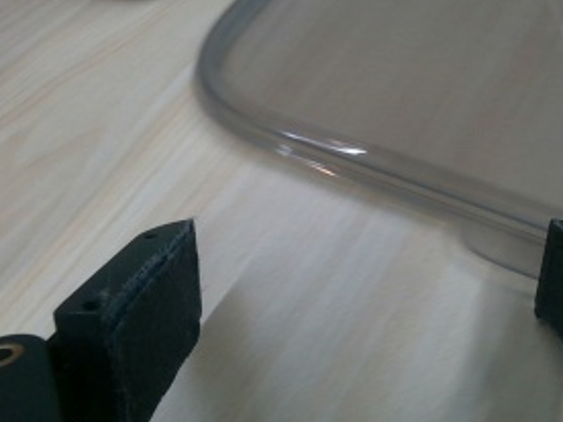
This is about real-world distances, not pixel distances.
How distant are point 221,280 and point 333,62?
0.081 metres

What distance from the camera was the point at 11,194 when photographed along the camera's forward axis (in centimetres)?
13.8

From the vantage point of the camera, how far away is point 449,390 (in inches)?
3.61

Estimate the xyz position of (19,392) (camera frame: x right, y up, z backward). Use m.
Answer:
(-0.031, -0.022, -0.056)

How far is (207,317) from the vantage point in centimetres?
10.9

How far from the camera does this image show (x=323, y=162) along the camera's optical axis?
127mm

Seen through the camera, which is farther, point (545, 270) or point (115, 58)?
point (115, 58)

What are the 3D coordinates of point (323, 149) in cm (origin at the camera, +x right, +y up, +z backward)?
(1.2, 1.8, -12.9)

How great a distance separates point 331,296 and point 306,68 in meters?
0.079

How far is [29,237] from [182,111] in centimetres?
5.7

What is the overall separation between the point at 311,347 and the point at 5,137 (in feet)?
0.391

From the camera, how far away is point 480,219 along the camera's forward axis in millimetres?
110

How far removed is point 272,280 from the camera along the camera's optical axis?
11.1 cm

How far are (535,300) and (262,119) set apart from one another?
0.300 ft

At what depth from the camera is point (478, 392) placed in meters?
0.090

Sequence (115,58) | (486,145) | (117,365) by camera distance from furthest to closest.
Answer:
(115,58), (486,145), (117,365)

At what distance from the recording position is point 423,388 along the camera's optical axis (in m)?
0.093

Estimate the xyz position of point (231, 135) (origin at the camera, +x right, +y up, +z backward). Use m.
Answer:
(-0.015, 0.023, -0.137)

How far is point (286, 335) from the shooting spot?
0.104 metres

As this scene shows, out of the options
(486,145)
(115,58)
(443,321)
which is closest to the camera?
(443,321)

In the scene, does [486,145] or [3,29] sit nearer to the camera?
[486,145]

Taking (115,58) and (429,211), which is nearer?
(429,211)
